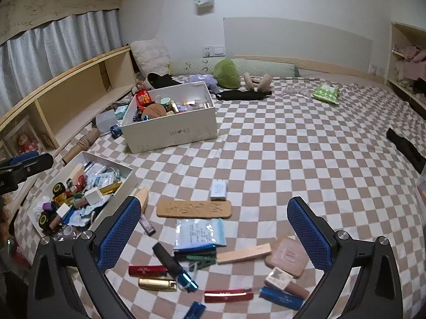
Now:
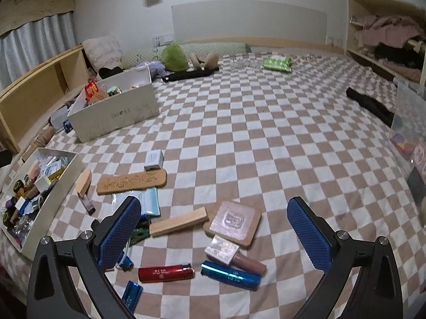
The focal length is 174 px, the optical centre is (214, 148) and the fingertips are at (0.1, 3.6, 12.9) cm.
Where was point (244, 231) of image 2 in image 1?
[298, 265]
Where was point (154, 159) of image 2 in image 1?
[221, 191]
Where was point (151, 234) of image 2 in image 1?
[217, 262]
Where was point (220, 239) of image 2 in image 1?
[279, 270]
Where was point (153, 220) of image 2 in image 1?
[219, 249]
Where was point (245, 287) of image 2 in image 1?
[292, 307]
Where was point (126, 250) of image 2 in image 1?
[192, 274]
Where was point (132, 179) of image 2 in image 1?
[196, 207]
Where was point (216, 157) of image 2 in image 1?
[276, 194]
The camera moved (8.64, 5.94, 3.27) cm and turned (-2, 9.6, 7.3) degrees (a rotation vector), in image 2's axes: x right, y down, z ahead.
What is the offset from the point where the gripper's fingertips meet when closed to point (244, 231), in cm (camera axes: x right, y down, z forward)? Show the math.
Same point in image 1: (298, 265)
Lens distortion: too large to triangulate
Depth ≈ 22.2 cm
Right of the camera ≈ 4.2 cm
Down from the camera ≈ 11.8 cm
Offset = (right, down, depth) − fingertips = (4.2, 11.8, 22.2) − (0.1, 3.6, 12.9) = (4.1, 8.2, 9.3) cm
If I closed now, would that point be between the fingertips? no
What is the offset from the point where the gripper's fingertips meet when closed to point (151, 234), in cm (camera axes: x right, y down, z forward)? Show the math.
Same point in image 1: (217, 262)
Lens distortion: too large to triangulate
Depth ≈ 23.4 cm
Right of the camera ≈ -9.9 cm
Down from the camera ≈ 13.5 cm
Offset = (right, down, depth) − fingertips = (-9.9, 13.5, 23.4) − (0.1, 3.6, 12.9) = (-10.0, 9.9, 10.5) cm
If I closed now, would that point be between the fingertips? no
